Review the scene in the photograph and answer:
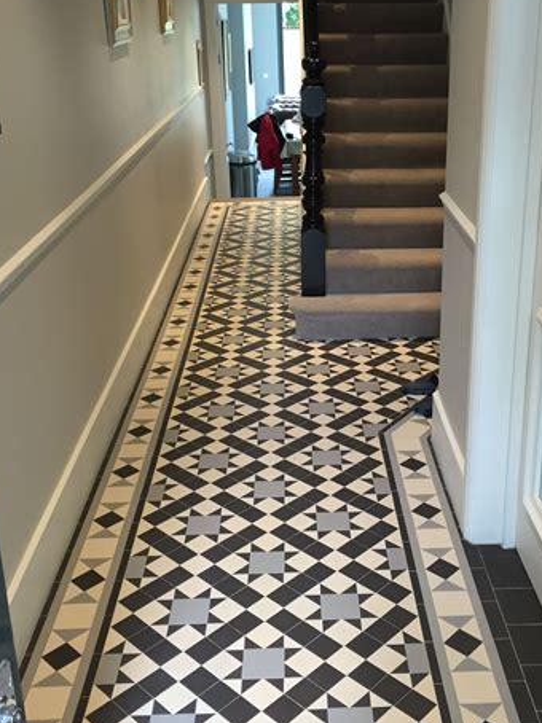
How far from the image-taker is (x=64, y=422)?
8.75 ft

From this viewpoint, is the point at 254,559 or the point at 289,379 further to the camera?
the point at 289,379

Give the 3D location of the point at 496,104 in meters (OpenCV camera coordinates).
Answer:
(0.56, -0.64, 2.03)

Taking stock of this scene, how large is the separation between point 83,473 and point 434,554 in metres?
1.17

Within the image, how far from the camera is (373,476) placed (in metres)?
2.91

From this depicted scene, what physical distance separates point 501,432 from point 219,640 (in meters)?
0.95

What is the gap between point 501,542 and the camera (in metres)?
2.48

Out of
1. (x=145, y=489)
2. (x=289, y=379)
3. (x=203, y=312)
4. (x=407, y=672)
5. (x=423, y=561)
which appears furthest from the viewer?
(x=203, y=312)

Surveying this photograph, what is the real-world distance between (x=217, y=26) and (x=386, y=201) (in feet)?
13.3

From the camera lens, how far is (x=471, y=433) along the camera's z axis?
2394 mm

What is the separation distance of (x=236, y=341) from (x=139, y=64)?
144 centimetres

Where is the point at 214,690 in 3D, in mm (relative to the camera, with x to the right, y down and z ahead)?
(-132, 776, 2027)

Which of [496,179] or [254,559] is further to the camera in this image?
[254,559]

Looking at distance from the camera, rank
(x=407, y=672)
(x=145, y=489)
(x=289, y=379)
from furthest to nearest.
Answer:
(x=289, y=379) > (x=145, y=489) > (x=407, y=672)

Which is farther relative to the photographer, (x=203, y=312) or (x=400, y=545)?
(x=203, y=312)

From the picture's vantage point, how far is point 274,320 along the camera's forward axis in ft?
14.6

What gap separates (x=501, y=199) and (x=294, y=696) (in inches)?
52.0

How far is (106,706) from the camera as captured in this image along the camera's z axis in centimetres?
200

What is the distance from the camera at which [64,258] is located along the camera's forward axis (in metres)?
2.66

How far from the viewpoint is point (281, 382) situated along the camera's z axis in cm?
370

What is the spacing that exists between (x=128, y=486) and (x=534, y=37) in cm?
190

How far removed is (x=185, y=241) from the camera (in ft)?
18.5

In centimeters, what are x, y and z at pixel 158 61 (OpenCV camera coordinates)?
(-64, -170, 473)
